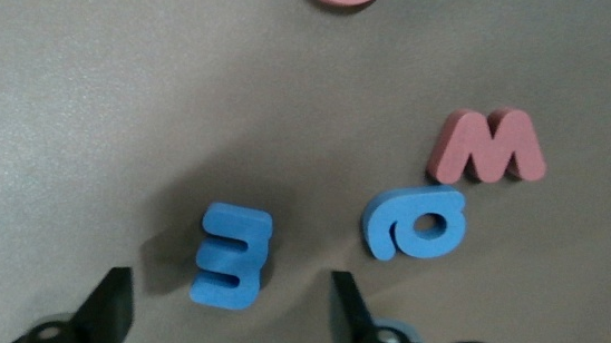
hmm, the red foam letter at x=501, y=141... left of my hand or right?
right

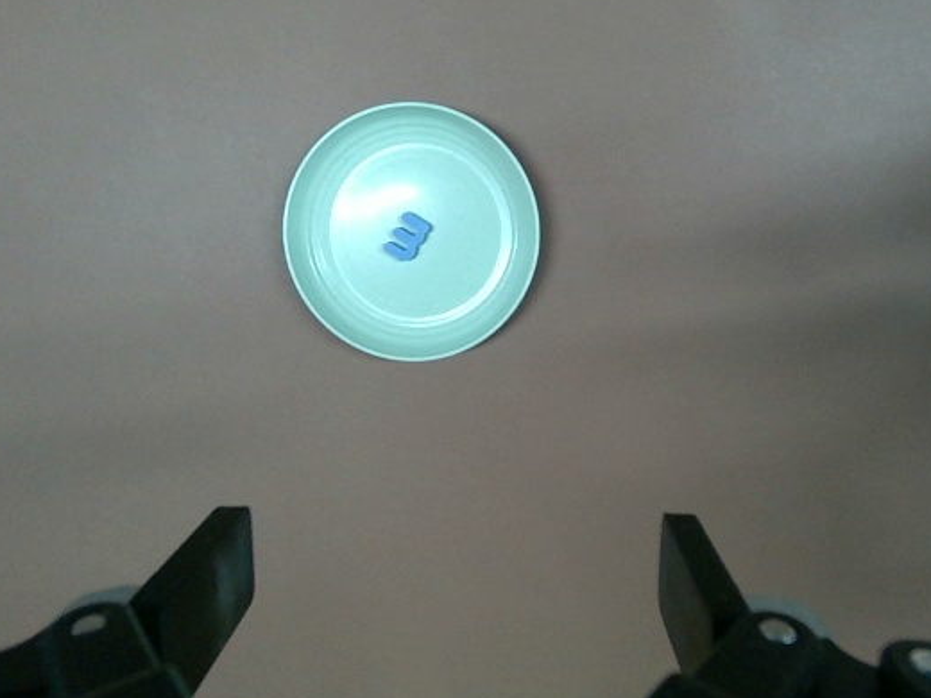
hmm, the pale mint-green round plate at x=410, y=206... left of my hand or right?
left

